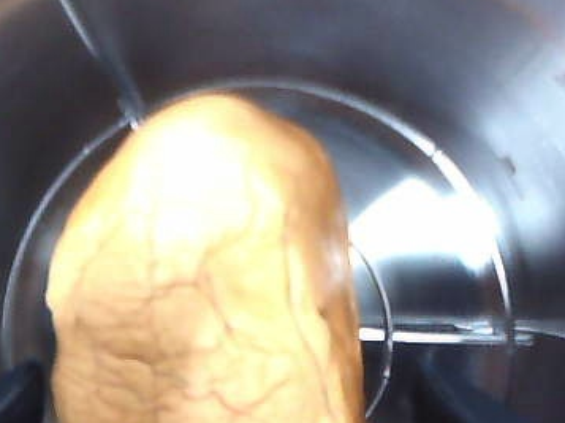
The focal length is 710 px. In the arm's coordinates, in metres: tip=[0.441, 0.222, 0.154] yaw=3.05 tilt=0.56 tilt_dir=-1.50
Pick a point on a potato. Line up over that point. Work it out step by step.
Potato: pixel (201, 297)
Spot straight below the gripper: (232, 383)
Offset right in the picture ≈ -0.002 m
Offset up in the picture ≈ 0.014 m
Picture right, in the arm's axes = (cos(yaw), sin(yaw)) = (cos(3.05), sin(3.05)) = (-0.996, 0.091)
Picture up, in the arm's axes = (-sin(yaw), cos(yaw)) = (-0.091, -0.996)
Move = offset right · picture right + offset up · picture up = -0.002 · (-0.996, 0.091) + 0.014 · (-0.091, -0.996) = (0.001, -0.014) m
Target = tip + move = (0.441, 0.222) + (0.001, -0.014) = (0.442, 0.208) m
Distance to move = √(0.001² + (-0.014)²) = 0.014 m
Lined up to begin with (within 0.02 m)? 0.014 < 0.02, so yes
